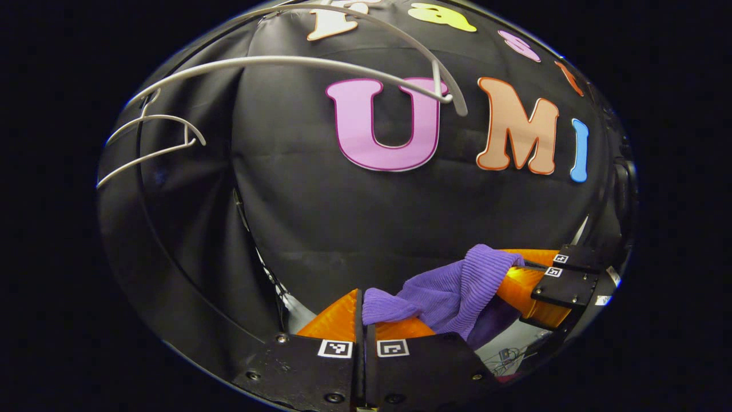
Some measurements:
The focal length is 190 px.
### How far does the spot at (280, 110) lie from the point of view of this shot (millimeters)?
401 millimetres

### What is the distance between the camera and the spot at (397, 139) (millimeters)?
414 millimetres

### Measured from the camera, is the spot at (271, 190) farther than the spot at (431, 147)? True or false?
True

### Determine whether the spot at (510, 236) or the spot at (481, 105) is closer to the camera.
The spot at (481, 105)

